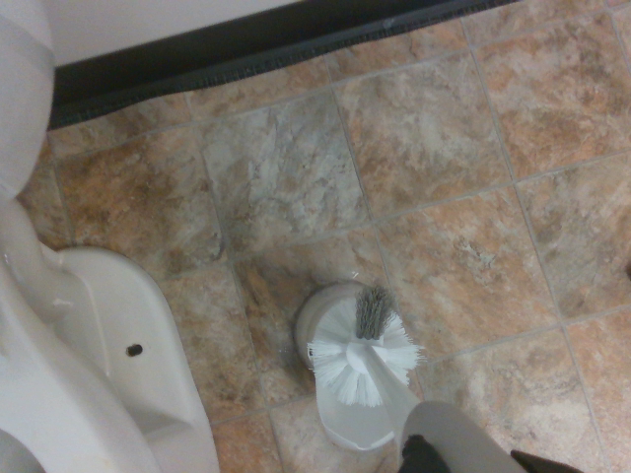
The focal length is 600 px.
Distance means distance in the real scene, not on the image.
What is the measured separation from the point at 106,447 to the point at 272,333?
0.39 meters

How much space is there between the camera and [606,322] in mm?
782

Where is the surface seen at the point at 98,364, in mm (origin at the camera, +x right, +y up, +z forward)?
(-277, -169, 762)

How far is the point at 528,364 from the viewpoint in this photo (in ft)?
2.55

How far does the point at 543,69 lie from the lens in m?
0.83

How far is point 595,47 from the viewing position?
0.83 meters

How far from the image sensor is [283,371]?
785 millimetres

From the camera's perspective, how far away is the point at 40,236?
2.685 ft

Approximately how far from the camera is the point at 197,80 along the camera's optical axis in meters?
0.83

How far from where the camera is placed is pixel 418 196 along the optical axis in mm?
811

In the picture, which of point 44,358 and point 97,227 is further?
point 97,227

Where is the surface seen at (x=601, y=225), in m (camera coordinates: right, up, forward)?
(0.378, 0.008, 0.800)

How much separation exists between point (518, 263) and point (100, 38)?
59.7 centimetres

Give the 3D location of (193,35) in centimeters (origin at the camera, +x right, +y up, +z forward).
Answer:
(-15.7, 25.0, 76.9)

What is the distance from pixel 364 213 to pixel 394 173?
69 mm

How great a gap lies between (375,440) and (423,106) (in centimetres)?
45.1

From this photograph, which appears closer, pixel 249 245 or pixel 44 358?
pixel 44 358

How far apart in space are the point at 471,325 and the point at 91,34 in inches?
23.30

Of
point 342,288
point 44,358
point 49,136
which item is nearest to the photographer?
point 44,358

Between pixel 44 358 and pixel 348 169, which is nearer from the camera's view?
pixel 44 358

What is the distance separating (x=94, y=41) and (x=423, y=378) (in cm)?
58.6

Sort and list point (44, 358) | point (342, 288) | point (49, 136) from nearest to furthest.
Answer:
point (44, 358) → point (342, 288) → point (49, 136)

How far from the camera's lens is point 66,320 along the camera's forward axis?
2.462 feet
